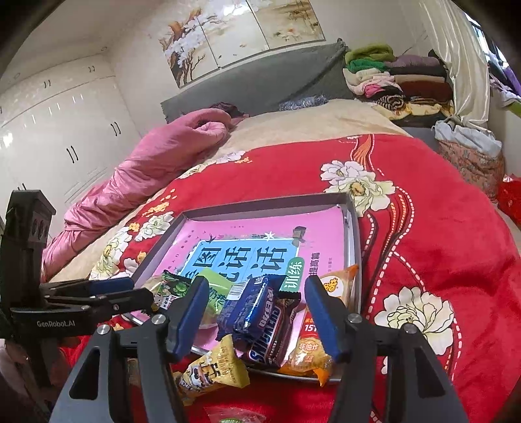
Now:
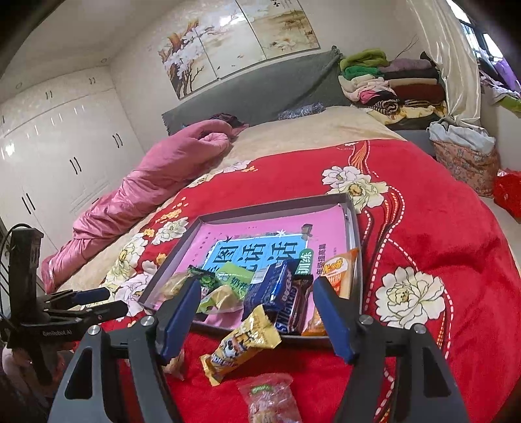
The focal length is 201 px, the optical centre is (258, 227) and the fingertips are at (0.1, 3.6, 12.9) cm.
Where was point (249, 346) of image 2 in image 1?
[214, 381]
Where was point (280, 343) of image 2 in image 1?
[250, 384]
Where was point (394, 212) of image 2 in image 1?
[402, 218]
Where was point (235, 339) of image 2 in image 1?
[201, 369]
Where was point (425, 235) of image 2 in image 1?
[435, 248]
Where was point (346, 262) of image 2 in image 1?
[341, 284]
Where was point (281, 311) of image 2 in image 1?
[259, 338]
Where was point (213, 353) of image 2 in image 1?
[182, 375]
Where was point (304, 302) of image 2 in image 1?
[288, 325]
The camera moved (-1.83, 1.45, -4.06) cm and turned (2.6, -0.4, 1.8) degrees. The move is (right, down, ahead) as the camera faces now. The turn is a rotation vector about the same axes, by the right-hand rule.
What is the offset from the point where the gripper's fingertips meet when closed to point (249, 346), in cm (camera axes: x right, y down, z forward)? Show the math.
Same point in image 1: (214, 381)
Lens distortion: too large to triangulate
Estimated depth ≈ 14.1 cm
Right of the camera ≈ -0.7 cm
Down from the camera ≈ 9.6 cm
From the fingertips = (right, down, depth) - fingertips = (-0.7, 9.6, 14.1) - (0.1, 3.6, 12.9) = (-0.8, 6.0, 1.2) cm
Between the fingers? no
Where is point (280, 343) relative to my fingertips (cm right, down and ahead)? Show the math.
Same point in image 1: (250, 384)
Lens distortion: too large to triangulate
Estimated depth ≈ 16.5 cm
Right of the camera ≈ 2.1 cm
Down from the camera ≈ 10.9 cm
From the fingertips = (right, down, depth) - fingertips = (2.1, 10.9, 16.5) - (0.1, 3.6, 12.9) = (2.0, 7.3, 3.6) cm
Between the fingers? no
